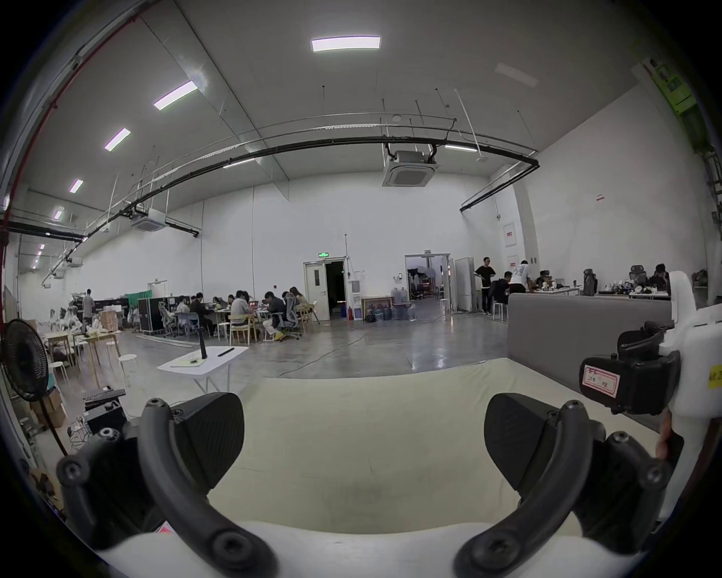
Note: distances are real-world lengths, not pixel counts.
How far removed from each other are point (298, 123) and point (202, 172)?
8.679ft

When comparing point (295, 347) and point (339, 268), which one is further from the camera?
point (339, 268)

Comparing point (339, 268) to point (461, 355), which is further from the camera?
point (339, 268)

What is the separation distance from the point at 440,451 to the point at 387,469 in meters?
0.22

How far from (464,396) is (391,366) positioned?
2.00 metres

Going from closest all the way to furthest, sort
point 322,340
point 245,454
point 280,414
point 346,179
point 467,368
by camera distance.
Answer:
point 245,454
point 280,414
point 467,368
point 322,340
point 346,179

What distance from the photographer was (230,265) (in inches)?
283.01

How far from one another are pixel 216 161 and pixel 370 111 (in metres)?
4.73

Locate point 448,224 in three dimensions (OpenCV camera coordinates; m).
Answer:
(3.269, -2.470, 7.393)

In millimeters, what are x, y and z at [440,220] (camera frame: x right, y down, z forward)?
(2964, -2578, 7383)

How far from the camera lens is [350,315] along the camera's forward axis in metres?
7.30

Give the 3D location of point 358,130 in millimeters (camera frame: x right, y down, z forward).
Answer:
(-77, -4278, 4743)

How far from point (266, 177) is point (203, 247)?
3.85 metres

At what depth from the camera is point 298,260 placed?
23.908ft

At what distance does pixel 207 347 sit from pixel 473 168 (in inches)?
359.85

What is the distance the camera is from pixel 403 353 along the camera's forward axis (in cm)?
350.5

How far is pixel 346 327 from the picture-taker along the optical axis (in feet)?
20.35

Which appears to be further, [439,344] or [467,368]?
[439,344]

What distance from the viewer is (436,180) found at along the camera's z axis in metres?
7.32

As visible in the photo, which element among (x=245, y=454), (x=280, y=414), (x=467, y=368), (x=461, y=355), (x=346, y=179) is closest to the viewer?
(x=245, y=454)

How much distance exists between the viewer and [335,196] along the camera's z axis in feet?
23.77

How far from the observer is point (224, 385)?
2.26m

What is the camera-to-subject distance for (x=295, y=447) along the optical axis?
71.9cm
